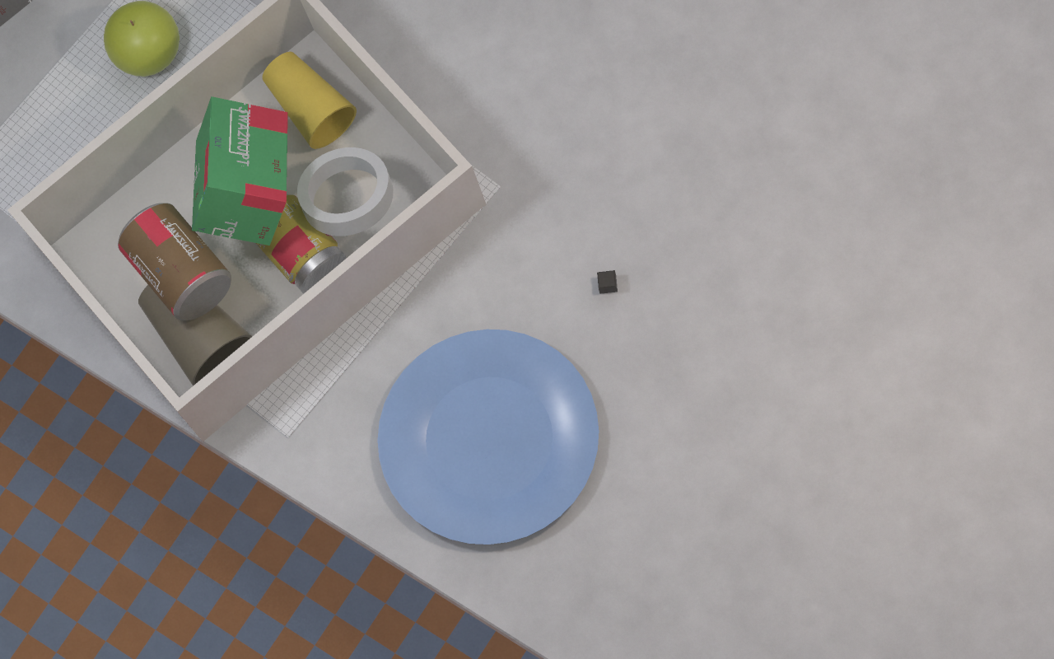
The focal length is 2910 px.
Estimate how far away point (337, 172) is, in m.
3.154
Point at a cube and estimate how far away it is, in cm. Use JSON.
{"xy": [607, 282], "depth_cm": 311.0}
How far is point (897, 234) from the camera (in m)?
3.110
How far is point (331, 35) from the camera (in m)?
3.167
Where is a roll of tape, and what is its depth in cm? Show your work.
Position in the image: (333, 167)
Opposite edges: (301, 209), (388, 174)
Size in pixels = sqrt((388 - 301)^2 + (209 - 174)^2) = 94 px
True size: about 9.9 cm
Depth = focal length * true size / size in pixels = 2910 * 9.9 / 94 = 306.5 cm
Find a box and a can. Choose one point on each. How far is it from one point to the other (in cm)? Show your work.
Box: at (240, 171), depth: about 304.6 cm
Can: at (174, 261), depth: about 303.6 cm
Difference across the image: about 11.6 cm
Depth difference = 304.6 - 303.6 = 1.0 cm
Total distance = sqrt(difference across the image^2 + depth difference^2) = sqrt(11.6^2 + 1.0^2) = 11.6 cm
